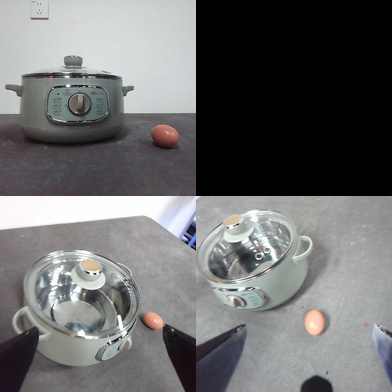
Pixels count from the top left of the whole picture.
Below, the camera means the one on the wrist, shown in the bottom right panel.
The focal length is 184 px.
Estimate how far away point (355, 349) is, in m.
0.386
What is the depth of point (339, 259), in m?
0.534
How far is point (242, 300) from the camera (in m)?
0.398
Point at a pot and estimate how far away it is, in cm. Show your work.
Location: (274, 288)
Endpoints: (219, 297), (292, 222)
Span in the image = sqrt((292 - 219)^2 + (297 - 222)^2) = 105 px
Physical span ≈ 24.2 cm
Distance from the camera = focal length * physical span / span in the image = 184 * 24.2 / 105 = 42.4 cm
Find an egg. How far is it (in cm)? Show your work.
Location: (315, 322)
Endpoints: (314, 309), (314, 335)
Span in the image = 335 - 309 = 26 px
Physical span ≈ 5.7 cm
Distance from the camera = focal length * physical span / span in the image = 184 * 5.7 / 26 = 40.3 cm
